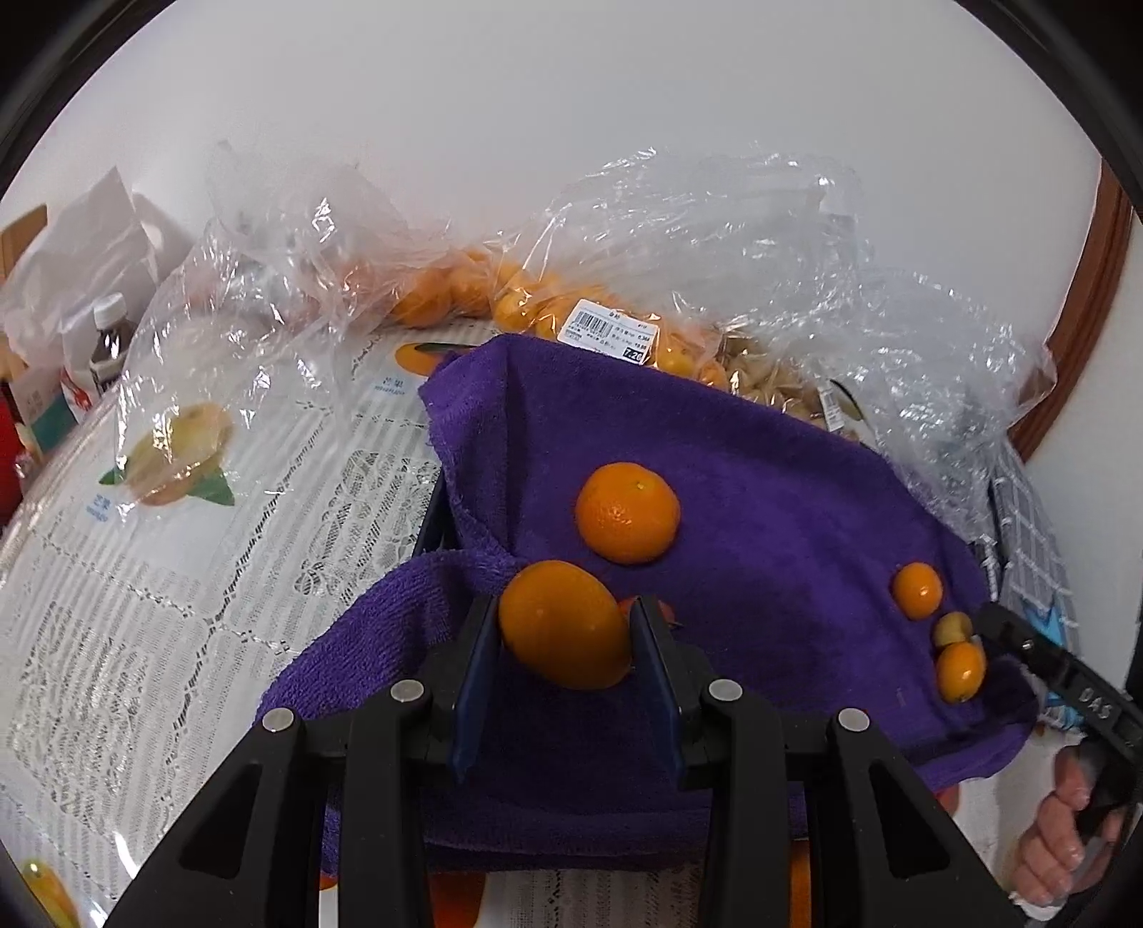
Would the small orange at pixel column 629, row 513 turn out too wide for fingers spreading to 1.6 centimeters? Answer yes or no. Yes.
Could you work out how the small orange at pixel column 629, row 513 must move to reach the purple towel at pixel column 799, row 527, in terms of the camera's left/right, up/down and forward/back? Right by 10.8 centimeters, down by 1.1 centimeters and forward by 6.2 centimeters.
